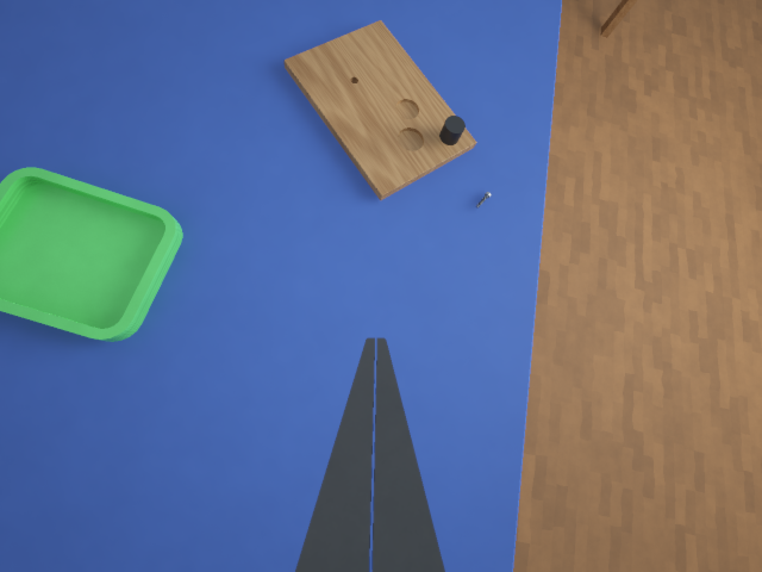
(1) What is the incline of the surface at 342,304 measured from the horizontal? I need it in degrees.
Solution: 0
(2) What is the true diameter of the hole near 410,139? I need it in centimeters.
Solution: 2.5
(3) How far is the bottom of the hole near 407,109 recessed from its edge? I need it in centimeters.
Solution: 0.4
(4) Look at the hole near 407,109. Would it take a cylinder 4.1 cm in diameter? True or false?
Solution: false
